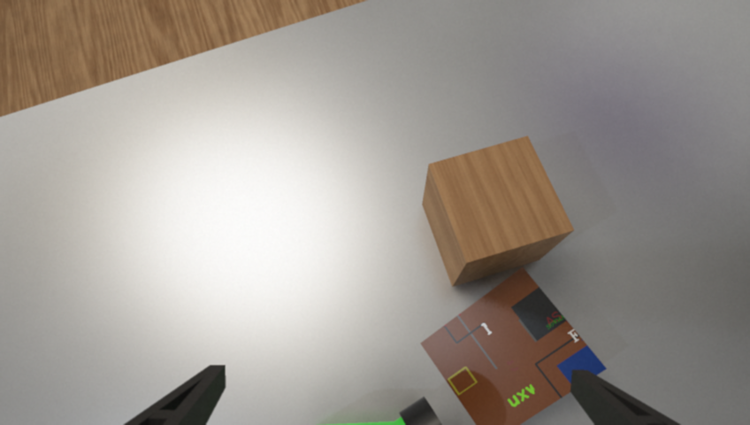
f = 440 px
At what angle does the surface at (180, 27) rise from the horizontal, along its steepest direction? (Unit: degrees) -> 0
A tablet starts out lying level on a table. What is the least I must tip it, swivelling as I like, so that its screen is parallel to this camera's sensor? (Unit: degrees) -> 21
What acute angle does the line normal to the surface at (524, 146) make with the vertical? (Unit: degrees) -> 0
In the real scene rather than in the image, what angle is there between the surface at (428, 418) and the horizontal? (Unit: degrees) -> 31
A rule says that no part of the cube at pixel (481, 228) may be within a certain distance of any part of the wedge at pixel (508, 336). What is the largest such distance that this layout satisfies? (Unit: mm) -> 5
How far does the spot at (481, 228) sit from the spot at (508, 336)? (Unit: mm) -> 59
